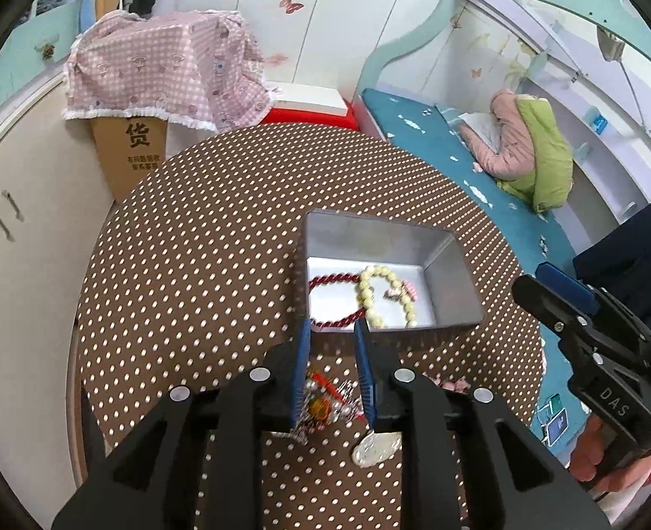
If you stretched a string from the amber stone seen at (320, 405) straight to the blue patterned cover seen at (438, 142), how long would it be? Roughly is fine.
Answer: The amber stone seen at (320, 405) and the blue patterned cover seen at (438, 142) sit about 1.32 metres from each other.
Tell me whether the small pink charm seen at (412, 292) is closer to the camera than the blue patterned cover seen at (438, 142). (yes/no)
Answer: yes
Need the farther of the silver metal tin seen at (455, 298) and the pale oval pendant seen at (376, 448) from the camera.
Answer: Between the pale oval pendant seen at (376, 448) and the silver metal tin seen at (455, 298), the one that lies farther from the camera is the silver metal tin.
